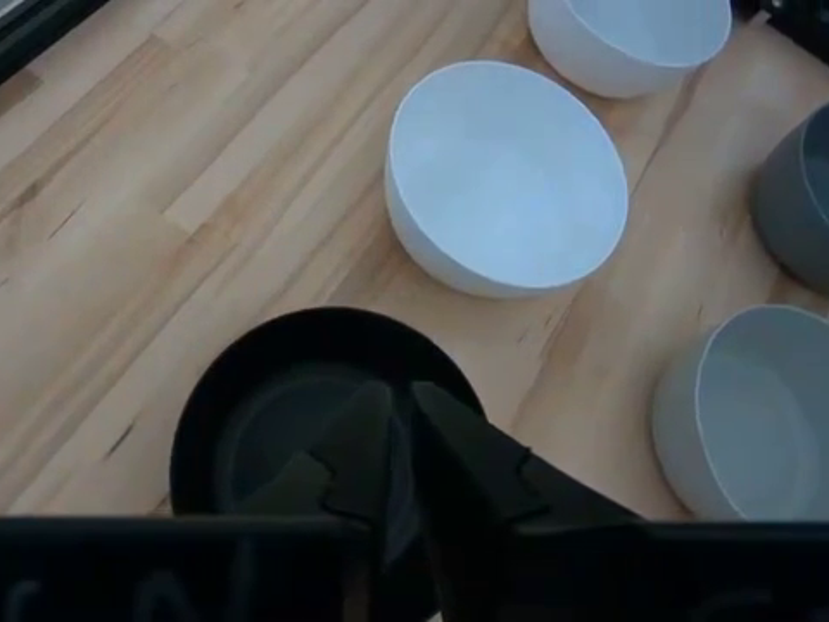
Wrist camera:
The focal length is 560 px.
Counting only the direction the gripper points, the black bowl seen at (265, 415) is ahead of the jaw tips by 183 millimetres.
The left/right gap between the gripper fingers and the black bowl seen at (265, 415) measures 62 millimetres left.
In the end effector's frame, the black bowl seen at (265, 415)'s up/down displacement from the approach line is 106 millimetres down.
